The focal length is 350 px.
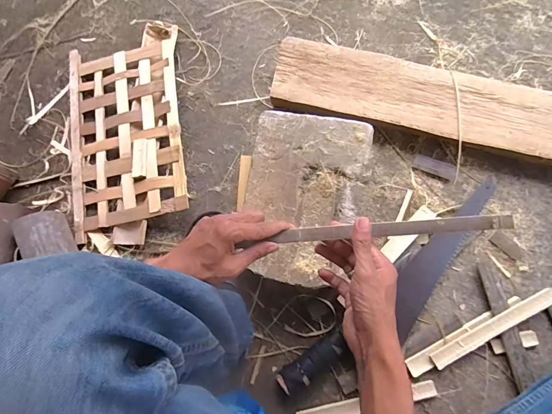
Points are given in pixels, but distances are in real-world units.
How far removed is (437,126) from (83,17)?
77.4 cm

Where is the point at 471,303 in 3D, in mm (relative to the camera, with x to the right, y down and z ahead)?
(342, 169, 607)

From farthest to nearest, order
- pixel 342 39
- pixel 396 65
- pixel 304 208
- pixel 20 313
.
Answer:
pixel 342 39, pixel 396 65, pixel 304 208, pixel 20 313

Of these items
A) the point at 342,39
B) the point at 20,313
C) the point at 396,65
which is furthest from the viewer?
the point at 342,39

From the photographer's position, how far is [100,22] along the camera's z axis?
765mm

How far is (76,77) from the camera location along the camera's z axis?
0.729 meters

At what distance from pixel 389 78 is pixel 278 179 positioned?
0.286 m

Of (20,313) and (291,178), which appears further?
(291,178)

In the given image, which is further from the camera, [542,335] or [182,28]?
[182,28]

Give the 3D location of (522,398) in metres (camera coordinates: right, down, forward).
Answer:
(0.323, 0.251, 0.456)

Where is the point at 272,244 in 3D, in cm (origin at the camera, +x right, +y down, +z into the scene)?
(-0.4, 4.7, 43.6)

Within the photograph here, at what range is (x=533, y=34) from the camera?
0.704 meters

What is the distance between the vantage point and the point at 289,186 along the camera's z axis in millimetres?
573

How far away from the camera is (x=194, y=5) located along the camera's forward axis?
760mm

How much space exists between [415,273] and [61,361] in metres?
0.553

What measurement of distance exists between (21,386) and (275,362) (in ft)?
1.668

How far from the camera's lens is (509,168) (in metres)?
0.656

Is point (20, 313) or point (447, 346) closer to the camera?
point (20, 313)

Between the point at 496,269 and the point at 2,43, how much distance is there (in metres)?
1.090

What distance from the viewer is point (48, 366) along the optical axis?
150 mm

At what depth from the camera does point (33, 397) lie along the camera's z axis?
144mm

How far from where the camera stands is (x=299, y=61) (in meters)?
0.658

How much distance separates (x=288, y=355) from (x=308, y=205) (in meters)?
0.260
